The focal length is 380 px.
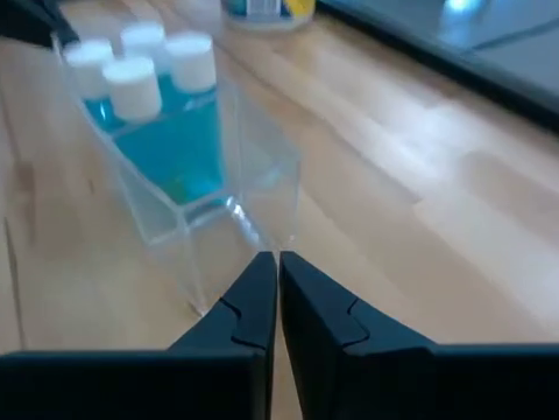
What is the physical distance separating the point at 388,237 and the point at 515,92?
0.178 meters

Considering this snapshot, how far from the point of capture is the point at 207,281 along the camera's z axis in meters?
0.200

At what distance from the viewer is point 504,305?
196 mm

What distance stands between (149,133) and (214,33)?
0.278 metres

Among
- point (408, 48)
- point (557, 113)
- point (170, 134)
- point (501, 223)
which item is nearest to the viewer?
point (170, 134)

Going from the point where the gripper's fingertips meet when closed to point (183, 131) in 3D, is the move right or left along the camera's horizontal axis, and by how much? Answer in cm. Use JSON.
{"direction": "left", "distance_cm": 5.1}

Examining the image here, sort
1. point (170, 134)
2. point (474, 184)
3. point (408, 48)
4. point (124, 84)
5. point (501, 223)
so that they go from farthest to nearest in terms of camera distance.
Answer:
1. point (408, 48)
2. point (474, 184)
3. point (501, 223)
4. point (170, 134)
5. point (124, 84)

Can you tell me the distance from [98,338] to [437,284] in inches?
6.79

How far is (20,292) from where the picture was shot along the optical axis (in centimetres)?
19.2

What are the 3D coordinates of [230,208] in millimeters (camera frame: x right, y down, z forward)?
(-31, -1, 236)

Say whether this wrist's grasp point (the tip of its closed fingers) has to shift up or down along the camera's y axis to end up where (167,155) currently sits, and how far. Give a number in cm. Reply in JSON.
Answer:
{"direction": "up", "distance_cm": 4.6}

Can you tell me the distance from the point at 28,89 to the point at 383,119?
12.53 inches

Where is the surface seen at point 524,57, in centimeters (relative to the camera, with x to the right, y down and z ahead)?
(21.6, -13.4, 35.2)

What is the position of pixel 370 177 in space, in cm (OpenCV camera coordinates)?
(6.0, -2.1, 25.8)

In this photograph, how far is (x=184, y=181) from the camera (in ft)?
0.697

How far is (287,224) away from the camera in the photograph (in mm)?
228

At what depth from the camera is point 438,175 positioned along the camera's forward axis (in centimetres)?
26.0

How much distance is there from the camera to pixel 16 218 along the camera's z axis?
22.6 cm

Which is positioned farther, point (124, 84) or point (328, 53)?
point (328, 53)

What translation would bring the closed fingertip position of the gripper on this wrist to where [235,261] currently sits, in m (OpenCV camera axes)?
(-0.025, 0.011, 0.099)

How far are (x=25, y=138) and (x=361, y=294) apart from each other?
0.901ft

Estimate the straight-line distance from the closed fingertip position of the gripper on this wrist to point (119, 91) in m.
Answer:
0.113

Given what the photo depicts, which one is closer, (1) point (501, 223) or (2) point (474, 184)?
(1) point (501, 223)

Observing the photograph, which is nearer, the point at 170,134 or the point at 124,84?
the point at 124,84

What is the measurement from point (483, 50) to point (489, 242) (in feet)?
0.726

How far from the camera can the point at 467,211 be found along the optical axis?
0.239 m

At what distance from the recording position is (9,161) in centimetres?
26.3
